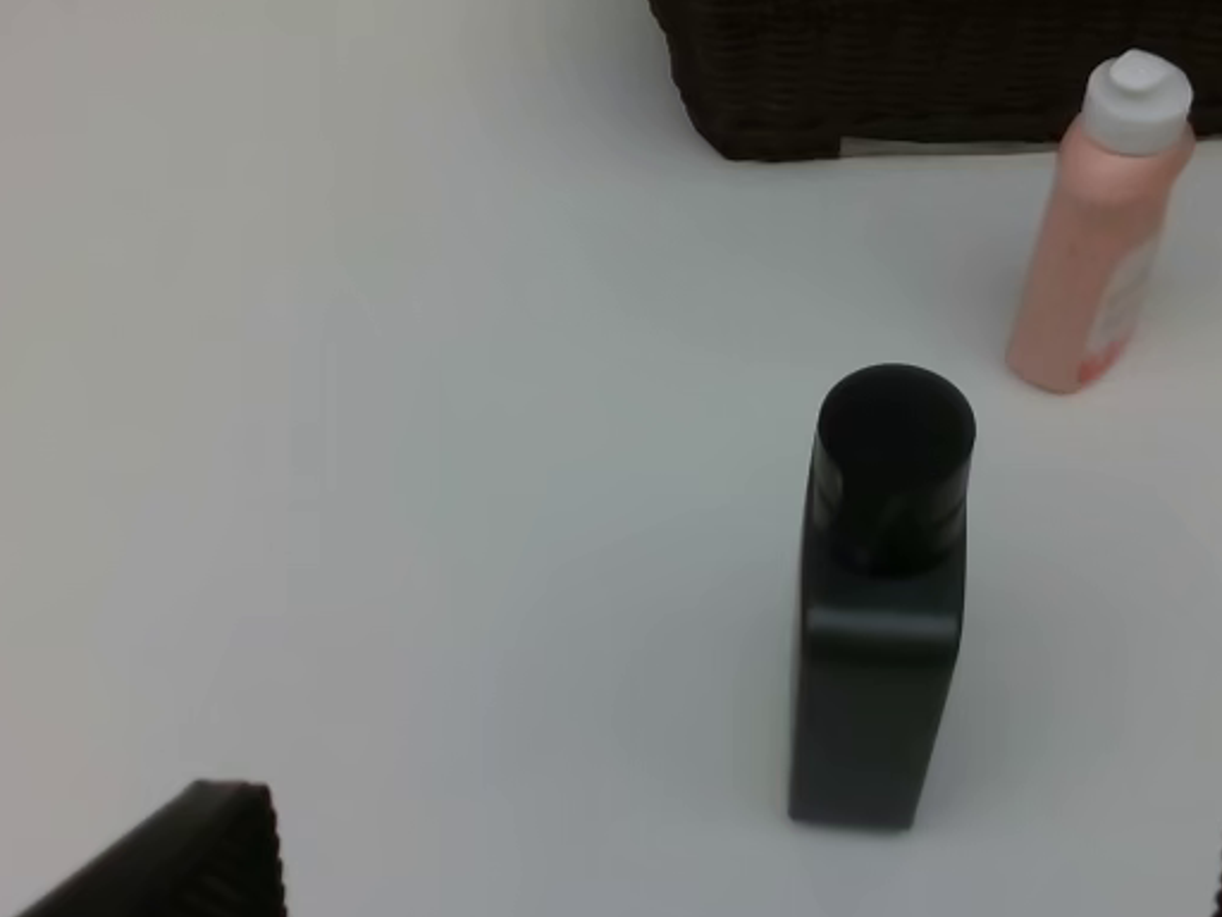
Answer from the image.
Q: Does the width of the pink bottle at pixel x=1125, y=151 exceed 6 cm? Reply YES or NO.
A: NO
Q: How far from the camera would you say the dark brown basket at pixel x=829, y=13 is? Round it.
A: 47 cm
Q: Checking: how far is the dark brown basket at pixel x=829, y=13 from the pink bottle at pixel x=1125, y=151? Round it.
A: 13 cm
